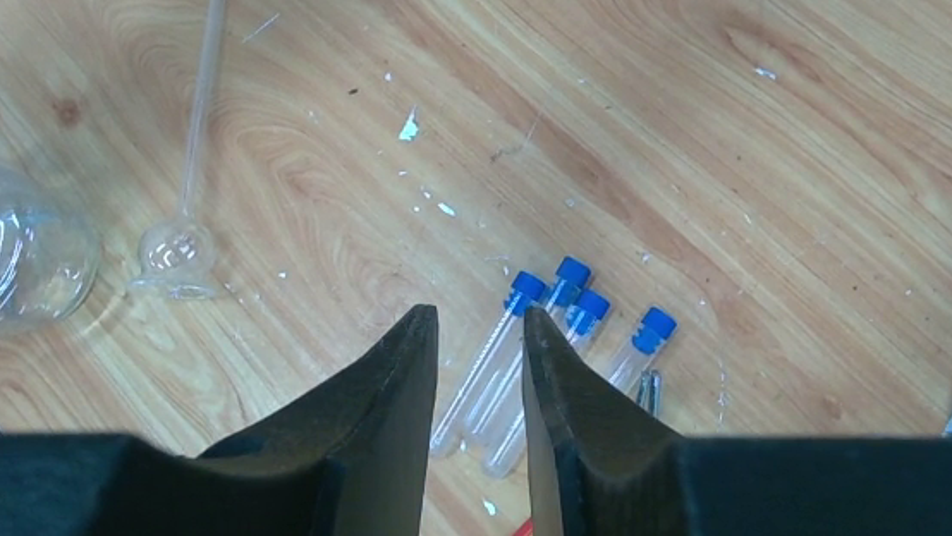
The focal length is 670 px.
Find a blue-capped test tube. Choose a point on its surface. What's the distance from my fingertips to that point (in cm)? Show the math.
Where the fingertips would meet: at (478, 324), depth: about 14.9 cm
Blue-capped test tube: at (530, 287), depth: about 27.3 cm
Ahead = object depth - fingertip depth = 27.3 - 14.9 = 12.4 cm
Right of the fingertips: about 1.6 cm
Down from the fingertips: about 0.1 cm
Total distance = sqrt(ahead^2 + right^2 + down^2) = sqrt(12.4^2 + 1.6^2 + 0.1^2) = 12.5 cm
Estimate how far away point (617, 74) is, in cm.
29.9
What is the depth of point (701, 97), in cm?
29.3
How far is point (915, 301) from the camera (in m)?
0.266
